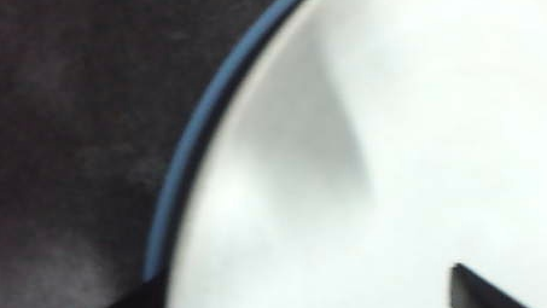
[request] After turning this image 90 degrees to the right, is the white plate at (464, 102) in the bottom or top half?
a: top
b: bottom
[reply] b: bottom
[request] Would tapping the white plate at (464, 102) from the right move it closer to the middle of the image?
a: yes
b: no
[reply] a: yes
